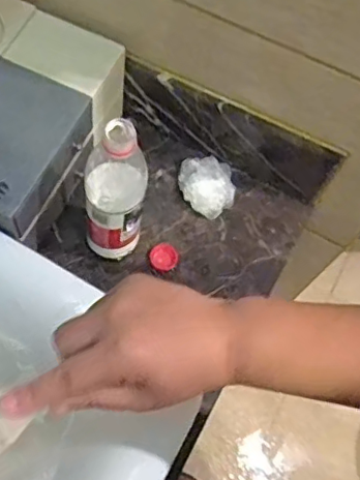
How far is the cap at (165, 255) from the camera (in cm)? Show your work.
Endpoints: (148, 257), (179, 257)
Actual span ≈ 3.6 cm
Span in the image = 179 - 148 = 31 px
Focal length ≈ 600 px
Depth = focal length * actual span / span in the image = 600 * 3.6 / 31 = 69.7 cm
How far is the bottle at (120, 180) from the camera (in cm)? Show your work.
Endpoints: (115, 118), (115, 259)
Actual span ≈ 14.9 cm
Span in the image = 259 - 118 = 141 px
Depth = focal length * actual span / span in the image = 600 * 14.9 / 141 = 63.4 cm
